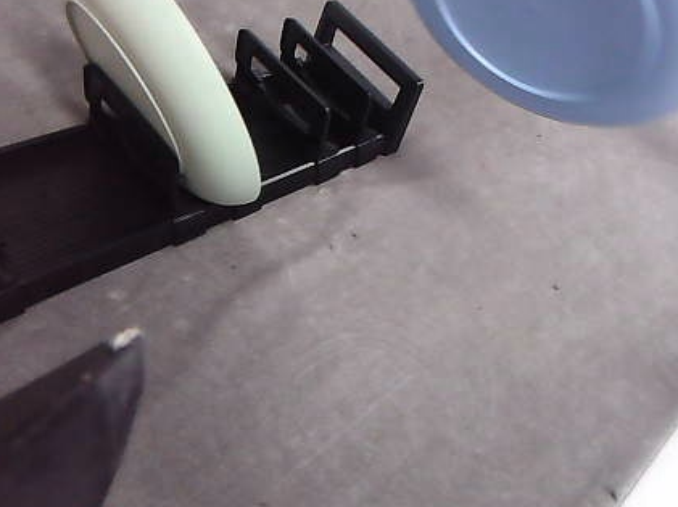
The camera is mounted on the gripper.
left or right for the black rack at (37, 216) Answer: left
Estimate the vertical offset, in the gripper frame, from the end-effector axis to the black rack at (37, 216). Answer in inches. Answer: down: 4.8 inches
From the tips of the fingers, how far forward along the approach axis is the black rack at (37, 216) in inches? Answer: 13.0 inches
